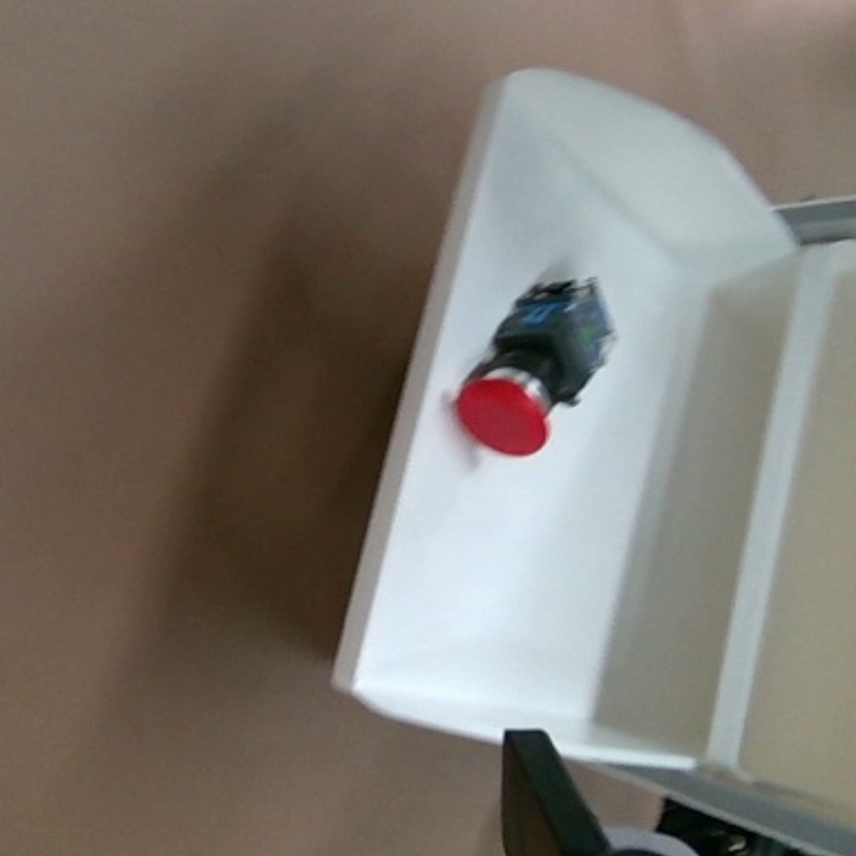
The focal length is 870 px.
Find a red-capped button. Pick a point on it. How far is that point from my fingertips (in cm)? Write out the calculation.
Where the fingertips would meet: at (252, 752), depth ≈ 16.4 cm
Red-capped button: at (501, 414), depth ≈ 33.1 cm
Forward = object depth - fingertip depth = 33.1 - 16.4 = 16.7 cm
Right of the fingertips ≈ 8.5 cm
Down from the fingertips ≈ -6.6 cm
Straight-line distance = sqrt(forward^2 + right^2 + down^2) = sqrt(16.7^2 + 8.5^2 + (-6.6)^2) = 19.9 cm
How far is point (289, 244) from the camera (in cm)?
47.4
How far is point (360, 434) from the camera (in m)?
0.52
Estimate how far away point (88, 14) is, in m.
0.39
